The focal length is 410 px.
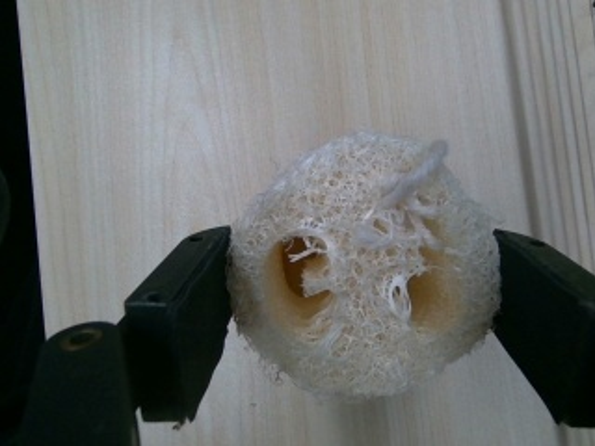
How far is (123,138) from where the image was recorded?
17.7 centimetres

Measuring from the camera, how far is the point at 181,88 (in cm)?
17.6

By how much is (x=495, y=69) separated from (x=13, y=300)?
0.325 meters

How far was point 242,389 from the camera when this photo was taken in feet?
0.552

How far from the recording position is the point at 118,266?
0.175 metres

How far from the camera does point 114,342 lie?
2.51 inches

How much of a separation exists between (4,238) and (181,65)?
0.677ft

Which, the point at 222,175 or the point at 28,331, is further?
the point at 28,331

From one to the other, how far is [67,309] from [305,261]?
0.459ft

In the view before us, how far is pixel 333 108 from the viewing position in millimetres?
170

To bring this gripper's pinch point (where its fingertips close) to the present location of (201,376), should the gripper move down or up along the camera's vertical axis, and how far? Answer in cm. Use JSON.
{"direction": "down", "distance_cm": 2.2}

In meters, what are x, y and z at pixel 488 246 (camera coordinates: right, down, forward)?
(0.039, 0.005, 0.080)

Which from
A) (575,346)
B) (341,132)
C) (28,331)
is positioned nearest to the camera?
(575,346)

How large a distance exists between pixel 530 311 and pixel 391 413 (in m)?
0.108

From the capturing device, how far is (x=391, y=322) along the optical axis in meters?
0.077

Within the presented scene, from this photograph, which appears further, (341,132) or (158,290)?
(341,132)

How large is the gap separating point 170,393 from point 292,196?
1.58 inches

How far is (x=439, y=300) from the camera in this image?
0.260 feet

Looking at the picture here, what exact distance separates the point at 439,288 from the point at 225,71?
0.137m

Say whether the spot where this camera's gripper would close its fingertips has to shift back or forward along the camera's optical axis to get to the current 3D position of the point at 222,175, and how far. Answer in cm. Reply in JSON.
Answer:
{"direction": "forward", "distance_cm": 6.1}

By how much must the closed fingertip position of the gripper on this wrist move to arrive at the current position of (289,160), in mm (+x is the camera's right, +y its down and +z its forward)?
(-18, -33, 59)

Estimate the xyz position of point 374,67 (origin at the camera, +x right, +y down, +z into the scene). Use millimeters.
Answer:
(33, -66, 169)

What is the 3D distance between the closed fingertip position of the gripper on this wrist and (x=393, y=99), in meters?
0.085

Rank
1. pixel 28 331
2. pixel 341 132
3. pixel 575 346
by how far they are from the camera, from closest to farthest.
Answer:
pixel 575 346, pixel 341 132, pixel 28 331

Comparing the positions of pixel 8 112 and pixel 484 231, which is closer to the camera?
pixel 484 231

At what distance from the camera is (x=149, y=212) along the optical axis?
0.573 ft

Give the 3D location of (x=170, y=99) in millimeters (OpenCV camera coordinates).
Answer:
(-54, -53, 176)
